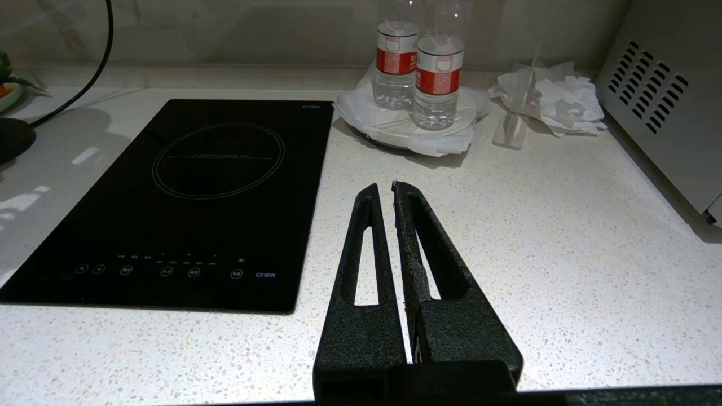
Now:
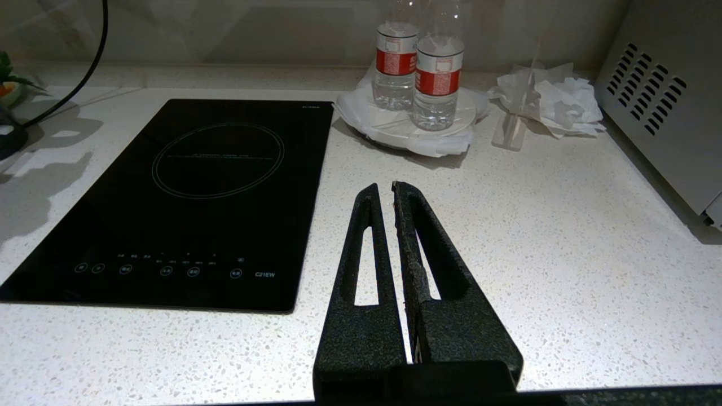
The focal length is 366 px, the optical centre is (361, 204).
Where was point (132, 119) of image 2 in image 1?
[133, 119]
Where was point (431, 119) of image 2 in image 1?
[431, 119]
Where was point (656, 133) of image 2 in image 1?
[658, 131]
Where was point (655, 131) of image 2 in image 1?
[657, 129]
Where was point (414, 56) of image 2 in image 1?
[414, 55]
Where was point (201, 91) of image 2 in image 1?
[201, 91]
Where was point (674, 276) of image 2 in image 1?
[676, 275]
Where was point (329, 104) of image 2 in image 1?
[329, 103]
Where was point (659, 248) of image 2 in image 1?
[661, 247]
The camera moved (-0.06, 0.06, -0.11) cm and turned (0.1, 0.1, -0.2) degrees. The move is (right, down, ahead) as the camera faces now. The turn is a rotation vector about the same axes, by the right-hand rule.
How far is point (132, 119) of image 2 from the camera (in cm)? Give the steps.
Match in image 1: (133, 119)
Lens distortion: small
Corrected for the turn = (133, 119) rotated by (-0.1, -0.1, 0.2) degrees = (133, 119)
Parallax in x = 133 − 132 = 1 px, too small to triangulate
Estimated depth ≈ 62.6 cm
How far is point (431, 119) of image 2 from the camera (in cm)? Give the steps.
Match in image 1: (431, 119)
Lens distortion: small
Corrected for the turn = (431, 119) rotated by (-0.1, -0.1, 0.2) degrees = (431, 120)
Parallax in y = 120 − 119 = 1 px, too small to triangulate
Estimated depth ≈ 54.2 cm
